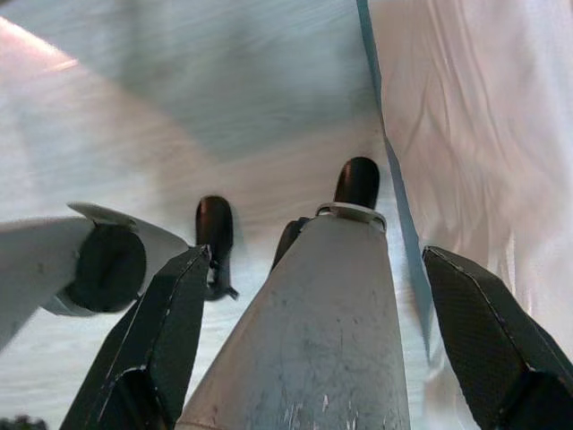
(1) What's the 3D distance the surface at (303,104) to the surface at (359,413)?
Solution: 558 millimeters
(2) Is the distance from the camera to the surface at (359,413) greater than the distance to the surface at (303,104)?
Solution: No
(3) What's the spatial distance between the surface at (526,410) and the surface at (501,393)?
Solution: 5 millimeters
(4) The surface at (526,410) — depth?
Solution: 70 millimeters
(5) Which is further off, the surface at (337,267) or the surface at (404,74)?
Solution: The surface at (404,74)
(6) Distance, the surface at (404,74) to the surface at (337,267)?
Solution: 210 millimeters
(7) Is the camera more than 200 millimeters away from the surface at (501,393)?
Solution: No
